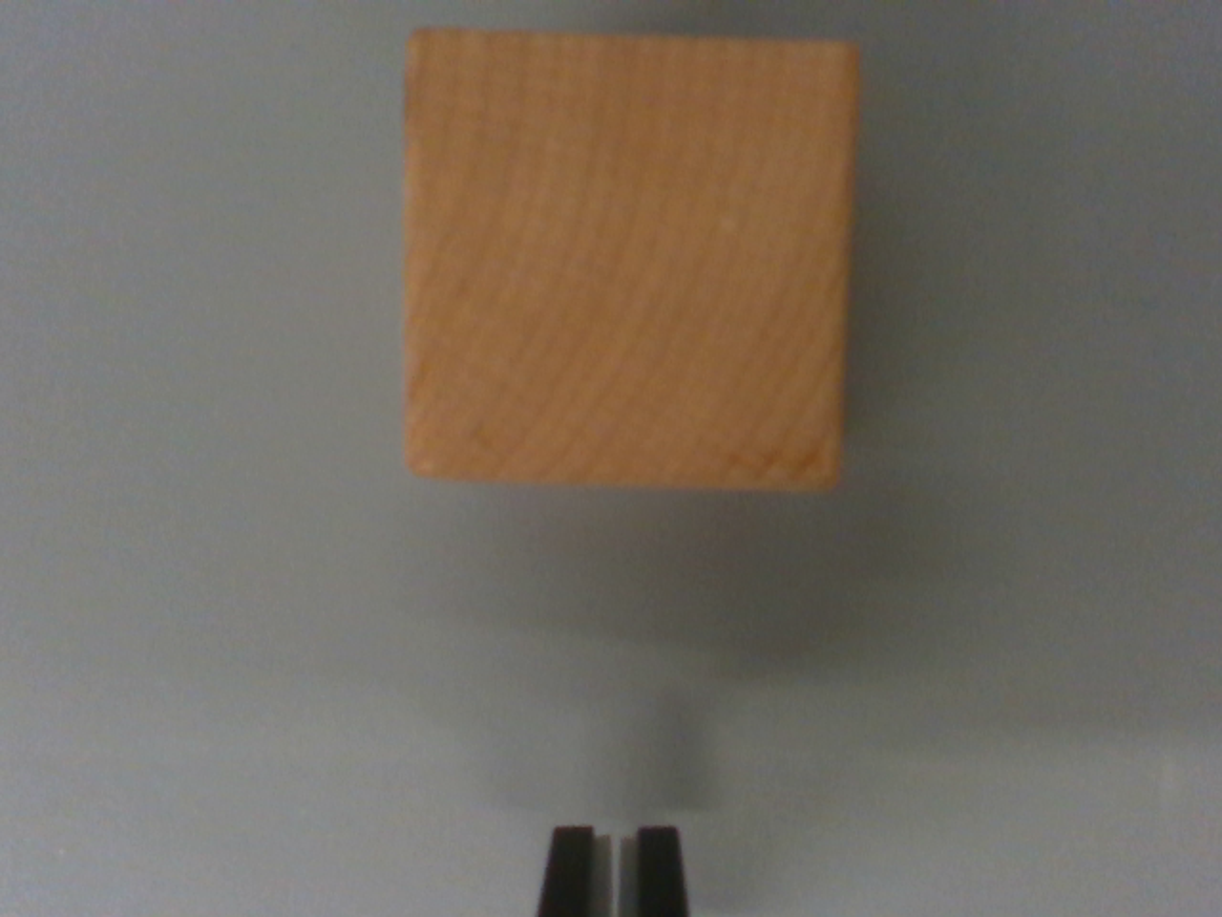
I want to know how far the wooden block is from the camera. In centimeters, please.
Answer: 11.5 cm
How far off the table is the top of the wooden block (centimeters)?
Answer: 4.5 cm
